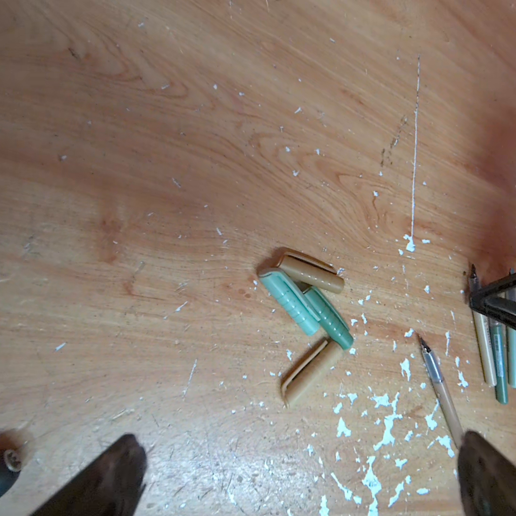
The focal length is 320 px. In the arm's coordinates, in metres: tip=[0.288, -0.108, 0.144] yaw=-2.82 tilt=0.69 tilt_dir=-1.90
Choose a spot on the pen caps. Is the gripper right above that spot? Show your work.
Pen caps: pixel (307, 311)
Going straight down, the gripper lands at: (201, 362)
Offset right in the picture ≈ 0.074 m
Offset up in the picture ≈ 0.031 m
Picture right, in the arm's axes = (cos(yaw), sin(yaw)) = (cos(-2.82), sin(-2.82)) = (-0.949, -0.316)
Picture up, in the arm's axes = (-sin(yaw), cos(yaw)) = (0.316, -0.949)
Move = offset right × picture right + offset up × picture up = 0.074 × (-0.949, -0.316) + 0.031 × (0.316, -0.949) = (-0.060, -0.053) m
New position = tip + move = (0.288, -0.108) + (-0.060, -0.053) = (0.228, -0.161) m
Length of the move = √((-0.060)² + (-0.053)²) = 0.080 m
Lined up (within 0.02 m)? 0.080 ≥ 0.02, so no
